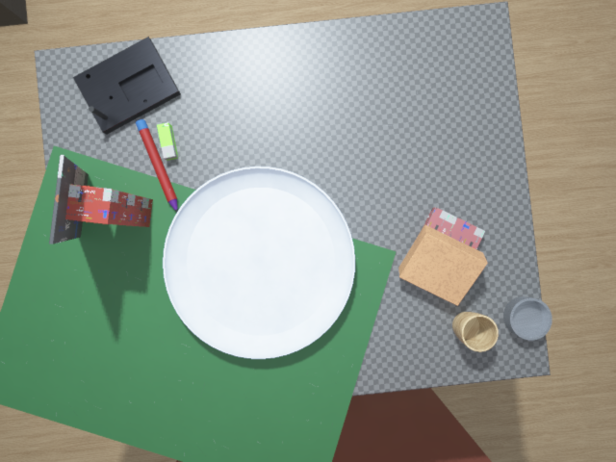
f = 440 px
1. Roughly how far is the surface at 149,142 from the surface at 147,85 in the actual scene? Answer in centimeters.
9.1
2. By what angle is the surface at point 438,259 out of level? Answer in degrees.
24
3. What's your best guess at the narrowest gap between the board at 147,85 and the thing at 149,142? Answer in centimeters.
1.1
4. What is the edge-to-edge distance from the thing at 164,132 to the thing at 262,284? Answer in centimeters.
6.4
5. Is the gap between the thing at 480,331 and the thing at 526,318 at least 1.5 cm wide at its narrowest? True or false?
true
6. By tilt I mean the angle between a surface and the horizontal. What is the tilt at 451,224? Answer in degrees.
0
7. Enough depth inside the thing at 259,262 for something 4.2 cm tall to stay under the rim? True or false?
false
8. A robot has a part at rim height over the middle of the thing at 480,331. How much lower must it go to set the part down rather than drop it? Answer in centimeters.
5.2
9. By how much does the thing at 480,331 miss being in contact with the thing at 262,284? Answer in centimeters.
16.2
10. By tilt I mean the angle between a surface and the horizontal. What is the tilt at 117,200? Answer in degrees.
90
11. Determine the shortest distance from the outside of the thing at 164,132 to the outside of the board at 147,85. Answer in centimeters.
3.1
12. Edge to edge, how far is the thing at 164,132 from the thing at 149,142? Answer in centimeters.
0.5
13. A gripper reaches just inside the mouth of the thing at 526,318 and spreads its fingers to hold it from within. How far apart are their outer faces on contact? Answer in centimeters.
5.4
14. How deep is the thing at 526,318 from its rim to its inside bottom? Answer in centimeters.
1.9
